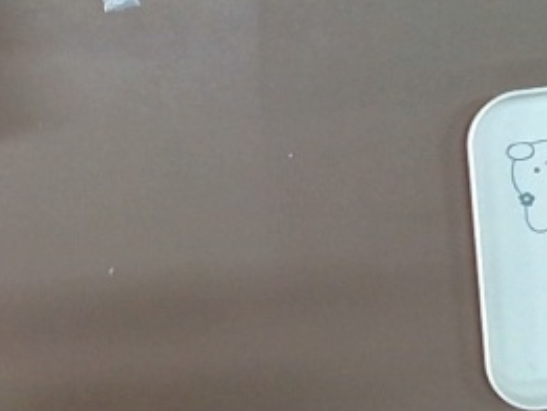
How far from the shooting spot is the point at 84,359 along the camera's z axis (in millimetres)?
551

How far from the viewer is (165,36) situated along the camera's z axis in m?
0.54

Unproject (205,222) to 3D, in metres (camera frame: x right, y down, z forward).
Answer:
(-0.047, 0.011, 0.554)

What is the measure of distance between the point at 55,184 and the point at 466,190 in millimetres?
279

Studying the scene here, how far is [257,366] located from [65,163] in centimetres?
19.3

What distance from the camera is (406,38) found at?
561 mm

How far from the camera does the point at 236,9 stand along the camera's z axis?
1.782 feet

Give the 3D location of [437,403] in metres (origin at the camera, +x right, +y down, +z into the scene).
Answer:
(0.111, 0.138, 0.590)

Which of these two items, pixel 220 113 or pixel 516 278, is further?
pixel 516 278

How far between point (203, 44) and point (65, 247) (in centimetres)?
16.6

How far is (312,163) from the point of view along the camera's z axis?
56.1 cm

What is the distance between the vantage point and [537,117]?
1.899 feet

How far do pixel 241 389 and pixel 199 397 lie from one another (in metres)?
0.03

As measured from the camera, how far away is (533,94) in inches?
22.69

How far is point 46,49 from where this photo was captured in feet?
1.73

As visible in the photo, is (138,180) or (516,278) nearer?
(138,180)

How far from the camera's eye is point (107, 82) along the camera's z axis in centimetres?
53.5

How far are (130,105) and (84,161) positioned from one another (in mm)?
49

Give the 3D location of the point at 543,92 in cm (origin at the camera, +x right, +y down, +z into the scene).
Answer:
(17.6, -7.5, 57.6)

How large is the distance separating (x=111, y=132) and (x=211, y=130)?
6.8 centimetres
